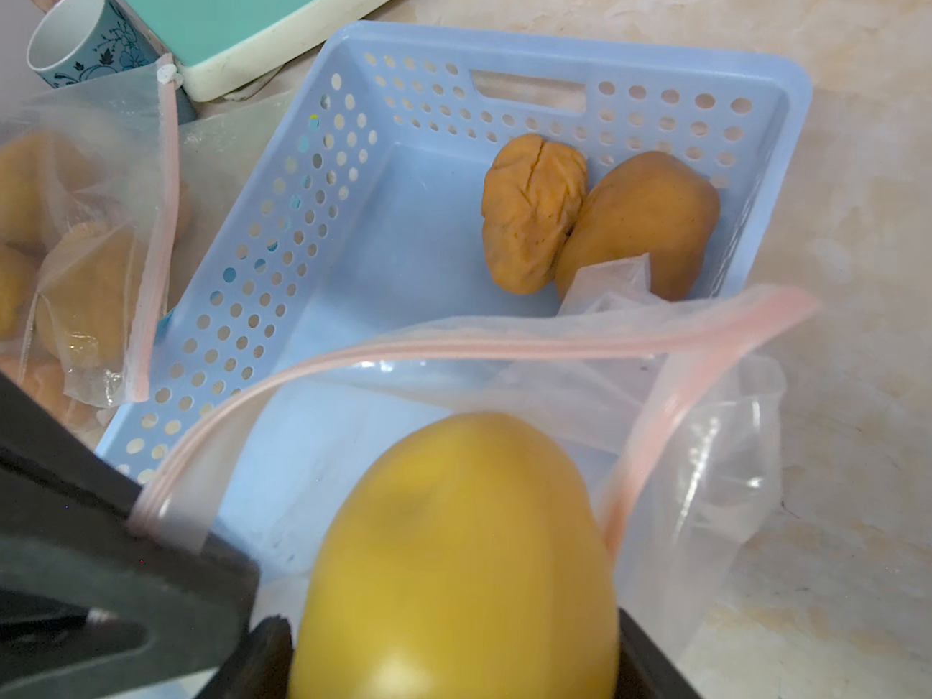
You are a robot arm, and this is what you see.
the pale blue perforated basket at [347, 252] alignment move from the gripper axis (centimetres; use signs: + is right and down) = (-7.0, -0.3)
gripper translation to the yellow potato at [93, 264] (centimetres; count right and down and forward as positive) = (-20.5, -1.2, +21.1)
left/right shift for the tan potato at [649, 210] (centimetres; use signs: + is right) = +9.4
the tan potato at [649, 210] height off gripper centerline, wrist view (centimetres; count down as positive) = -4.8
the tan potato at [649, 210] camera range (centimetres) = 22.5
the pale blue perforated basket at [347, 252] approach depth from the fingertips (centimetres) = 27.5
